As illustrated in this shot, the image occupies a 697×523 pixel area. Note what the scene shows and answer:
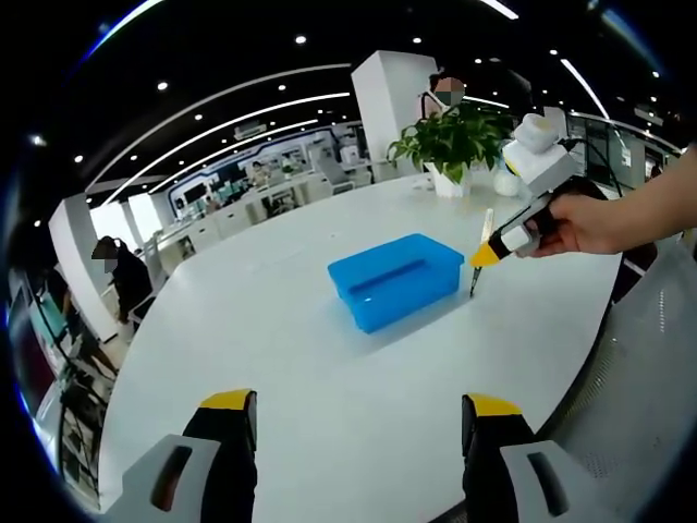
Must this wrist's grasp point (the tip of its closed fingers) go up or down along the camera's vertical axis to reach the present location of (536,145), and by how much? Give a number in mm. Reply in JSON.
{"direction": "up", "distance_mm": 187}

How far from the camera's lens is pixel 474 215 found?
553 mm

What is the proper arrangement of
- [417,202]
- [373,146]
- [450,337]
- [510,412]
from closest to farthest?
[510,412], [450,337], [417,202], [373,146]

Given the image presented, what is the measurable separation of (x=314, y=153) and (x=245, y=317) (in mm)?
3155

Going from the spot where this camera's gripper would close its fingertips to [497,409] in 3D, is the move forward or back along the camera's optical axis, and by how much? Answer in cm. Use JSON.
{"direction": "back", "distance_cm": 3.3}

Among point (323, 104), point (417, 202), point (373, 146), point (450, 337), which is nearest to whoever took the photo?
point (450, 337)

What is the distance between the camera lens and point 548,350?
19.3 cm

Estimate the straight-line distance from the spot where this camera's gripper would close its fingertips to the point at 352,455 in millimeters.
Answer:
111

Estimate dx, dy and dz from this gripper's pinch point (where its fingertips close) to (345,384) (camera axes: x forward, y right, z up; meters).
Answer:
(0.120, -0.020, -0.054)

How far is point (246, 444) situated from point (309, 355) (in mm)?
220

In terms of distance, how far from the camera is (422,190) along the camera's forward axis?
872 mm

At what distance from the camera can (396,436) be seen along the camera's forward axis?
0.174m

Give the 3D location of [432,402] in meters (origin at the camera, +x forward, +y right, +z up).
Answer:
(0.194, 0.070, -0.117)

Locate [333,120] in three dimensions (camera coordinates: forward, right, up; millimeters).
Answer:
(4428, -637, 3818)

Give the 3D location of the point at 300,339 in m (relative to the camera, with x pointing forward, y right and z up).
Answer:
(0.309, -0.085, -0.080)

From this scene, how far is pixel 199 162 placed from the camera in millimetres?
3876

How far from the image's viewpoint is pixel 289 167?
459.0 cm

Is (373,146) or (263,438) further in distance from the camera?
(373,146)

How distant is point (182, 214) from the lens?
3.843 metres

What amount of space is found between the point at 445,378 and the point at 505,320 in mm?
116

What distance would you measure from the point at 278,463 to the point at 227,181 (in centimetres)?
568.2

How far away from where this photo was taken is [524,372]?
0.610ft

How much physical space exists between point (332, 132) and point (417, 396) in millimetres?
5747

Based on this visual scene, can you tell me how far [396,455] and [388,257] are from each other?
0.969 feet

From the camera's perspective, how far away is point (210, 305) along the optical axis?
1.476 feet

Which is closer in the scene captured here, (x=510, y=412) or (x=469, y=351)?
(x=510, y=412)
